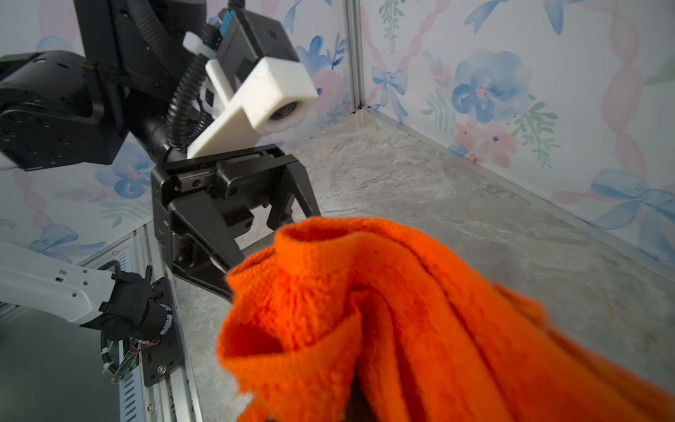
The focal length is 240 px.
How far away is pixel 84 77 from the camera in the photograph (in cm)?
17.1

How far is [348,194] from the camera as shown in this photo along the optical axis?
0.587 m

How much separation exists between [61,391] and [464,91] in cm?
98.2

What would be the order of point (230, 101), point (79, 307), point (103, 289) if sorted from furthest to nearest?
point (103, 289)
point (79, 307)
point (230, 101)

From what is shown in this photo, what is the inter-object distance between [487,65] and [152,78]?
0.559 metres

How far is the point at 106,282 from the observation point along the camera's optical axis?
0.371 m

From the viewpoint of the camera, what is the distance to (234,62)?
118 millimetres

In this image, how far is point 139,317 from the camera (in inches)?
15.87

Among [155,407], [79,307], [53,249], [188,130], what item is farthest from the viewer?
[53,249]

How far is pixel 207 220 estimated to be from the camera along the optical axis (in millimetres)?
135

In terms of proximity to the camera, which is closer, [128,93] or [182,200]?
[182,200]

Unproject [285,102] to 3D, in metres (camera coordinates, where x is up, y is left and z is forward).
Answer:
(0.049, 0.018, 0.114)

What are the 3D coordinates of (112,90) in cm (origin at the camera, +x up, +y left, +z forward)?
(8.2, 15.4, 17.2)

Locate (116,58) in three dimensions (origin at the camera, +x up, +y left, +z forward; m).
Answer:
(0.095, 0.137, 0.157)

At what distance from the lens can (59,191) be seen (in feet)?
1.693

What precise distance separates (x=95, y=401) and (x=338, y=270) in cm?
62.0

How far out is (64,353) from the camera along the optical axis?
48.4cm

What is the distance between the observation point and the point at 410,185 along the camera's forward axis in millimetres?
564

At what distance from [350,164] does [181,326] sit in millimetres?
522

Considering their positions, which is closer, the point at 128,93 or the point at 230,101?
the point at 230,101

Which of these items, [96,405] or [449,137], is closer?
[96,405]

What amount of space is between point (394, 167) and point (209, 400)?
58.7cm

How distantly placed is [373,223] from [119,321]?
491mm
